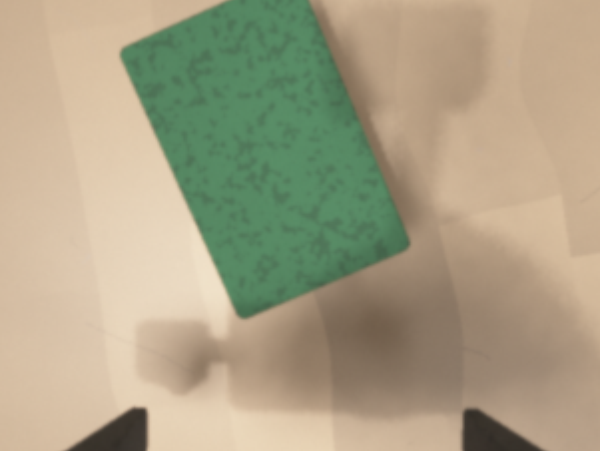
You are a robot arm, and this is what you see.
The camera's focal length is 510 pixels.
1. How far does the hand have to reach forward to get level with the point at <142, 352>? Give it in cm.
3.3
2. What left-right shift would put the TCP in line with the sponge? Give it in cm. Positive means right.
-1.2
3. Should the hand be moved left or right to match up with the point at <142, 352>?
left
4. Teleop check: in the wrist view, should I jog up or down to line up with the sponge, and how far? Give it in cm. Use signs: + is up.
+8.8
